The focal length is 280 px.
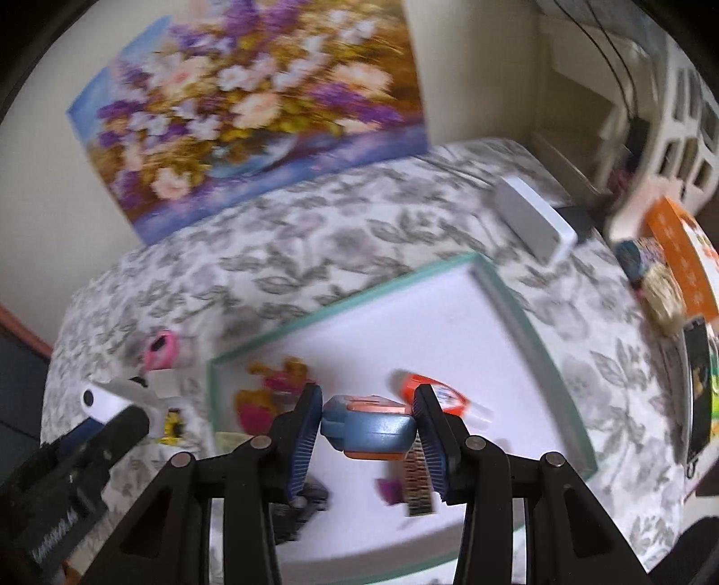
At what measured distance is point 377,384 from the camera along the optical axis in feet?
0.76

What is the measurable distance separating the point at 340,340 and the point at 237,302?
144 mm

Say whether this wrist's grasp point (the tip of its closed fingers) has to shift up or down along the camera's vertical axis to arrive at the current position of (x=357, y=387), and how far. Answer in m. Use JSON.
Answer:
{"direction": "down", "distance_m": 0.024}

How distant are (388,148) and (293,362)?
344 millimetres

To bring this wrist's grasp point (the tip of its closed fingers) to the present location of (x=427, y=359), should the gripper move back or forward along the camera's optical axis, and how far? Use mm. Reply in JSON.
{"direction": "forward", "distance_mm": 104}

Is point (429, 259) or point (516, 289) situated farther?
point (429, 259)

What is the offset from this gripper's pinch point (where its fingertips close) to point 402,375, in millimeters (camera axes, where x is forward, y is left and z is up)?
(102, -32, -13)

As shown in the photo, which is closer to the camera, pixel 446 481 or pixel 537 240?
pixel 446 481

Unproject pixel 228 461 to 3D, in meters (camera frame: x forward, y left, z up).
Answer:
(0.064, 0.038, -0.040)

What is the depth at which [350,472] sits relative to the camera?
0.654 feet

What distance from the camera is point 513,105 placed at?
0.35 m

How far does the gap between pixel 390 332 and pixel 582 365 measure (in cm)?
19.1

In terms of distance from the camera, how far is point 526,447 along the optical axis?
179mm

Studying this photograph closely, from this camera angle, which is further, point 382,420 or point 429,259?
point 429,259

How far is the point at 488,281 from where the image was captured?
24.4 centimetres

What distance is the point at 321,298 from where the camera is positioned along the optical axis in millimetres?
285

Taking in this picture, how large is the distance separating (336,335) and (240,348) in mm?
94

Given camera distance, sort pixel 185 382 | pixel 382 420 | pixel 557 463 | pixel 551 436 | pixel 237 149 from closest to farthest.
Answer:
pixel 557 463
pixel 382 420
pixel 551 436
pixel 185 382
pixel 237 149

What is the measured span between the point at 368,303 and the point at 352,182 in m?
0.22

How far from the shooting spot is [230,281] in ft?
1.07

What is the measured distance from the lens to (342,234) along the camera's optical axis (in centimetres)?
32.4

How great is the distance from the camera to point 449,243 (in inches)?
11.43

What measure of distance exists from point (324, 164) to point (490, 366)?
1.206 ft

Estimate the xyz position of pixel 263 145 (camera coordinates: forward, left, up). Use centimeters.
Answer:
(34.3, 15.4, 26.1)

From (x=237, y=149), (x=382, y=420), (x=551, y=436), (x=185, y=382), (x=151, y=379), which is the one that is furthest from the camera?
(x=237, y=149)

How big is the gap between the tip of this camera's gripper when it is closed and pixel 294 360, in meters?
0.12

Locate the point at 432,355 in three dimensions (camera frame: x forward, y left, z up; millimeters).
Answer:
(234, -59, -33)
